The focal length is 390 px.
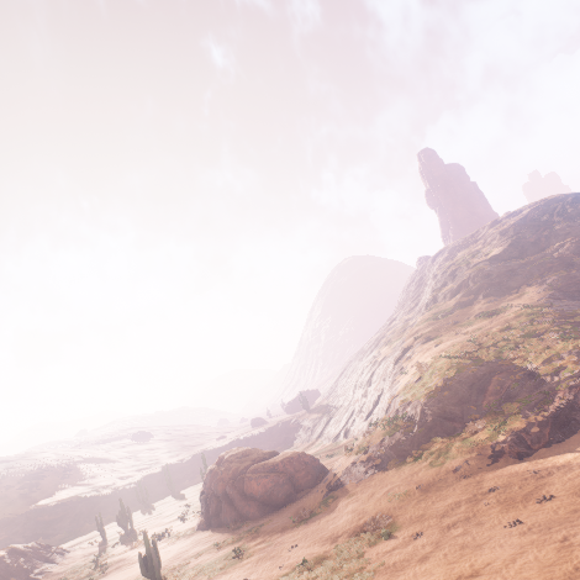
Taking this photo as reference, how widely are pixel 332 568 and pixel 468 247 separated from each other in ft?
218

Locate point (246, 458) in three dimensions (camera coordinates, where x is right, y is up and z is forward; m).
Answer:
(-3.65, -14.14, 31.88)

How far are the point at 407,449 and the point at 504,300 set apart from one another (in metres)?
28.4

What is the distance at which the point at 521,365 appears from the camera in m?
27.8

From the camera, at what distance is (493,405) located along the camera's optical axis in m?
25.4

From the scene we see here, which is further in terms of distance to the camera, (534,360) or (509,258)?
(509,258)

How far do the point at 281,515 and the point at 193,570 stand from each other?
23.0 feet

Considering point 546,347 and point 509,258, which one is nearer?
point 546,347

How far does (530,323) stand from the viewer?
112ft

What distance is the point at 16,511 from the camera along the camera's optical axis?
58.1 meters

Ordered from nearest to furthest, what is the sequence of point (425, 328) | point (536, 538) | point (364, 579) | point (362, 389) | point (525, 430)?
point (536, 538) < point (364, 579) < point (525, 430) < point (425, 328) < point (362, 389)

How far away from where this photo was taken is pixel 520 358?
28748 mm

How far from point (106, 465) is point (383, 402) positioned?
64815mm

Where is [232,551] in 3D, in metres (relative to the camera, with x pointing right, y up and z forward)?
(-3.28, -14.97, 21.51)

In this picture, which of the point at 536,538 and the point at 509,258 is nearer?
the point at 536,538

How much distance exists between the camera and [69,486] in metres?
66.3

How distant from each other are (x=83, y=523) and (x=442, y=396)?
187ft

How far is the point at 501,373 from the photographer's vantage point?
27.8 metres

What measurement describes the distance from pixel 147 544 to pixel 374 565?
1352 centimetres

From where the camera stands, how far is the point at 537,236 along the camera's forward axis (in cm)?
5678

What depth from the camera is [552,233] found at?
55.3 metres

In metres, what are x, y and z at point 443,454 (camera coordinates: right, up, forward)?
(9.17, -9.94, 22.98)

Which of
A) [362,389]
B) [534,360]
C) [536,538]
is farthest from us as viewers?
[362,389]
